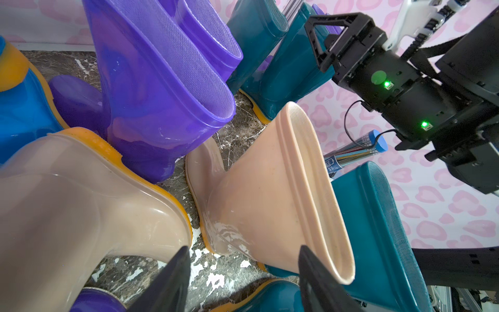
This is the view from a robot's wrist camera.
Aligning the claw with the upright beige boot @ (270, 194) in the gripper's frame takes 28 millimeters to the right and 32 millimeters down.
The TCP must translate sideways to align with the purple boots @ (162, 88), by 68 millimeters to the left.
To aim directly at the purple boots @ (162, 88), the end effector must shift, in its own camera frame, up.
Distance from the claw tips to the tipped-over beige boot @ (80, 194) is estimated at 186 millimeters.
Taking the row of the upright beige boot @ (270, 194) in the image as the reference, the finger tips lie below it.
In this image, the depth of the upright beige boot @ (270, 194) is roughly 188 millimeters.
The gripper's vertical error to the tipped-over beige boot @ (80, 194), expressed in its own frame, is 25 millimeters down.
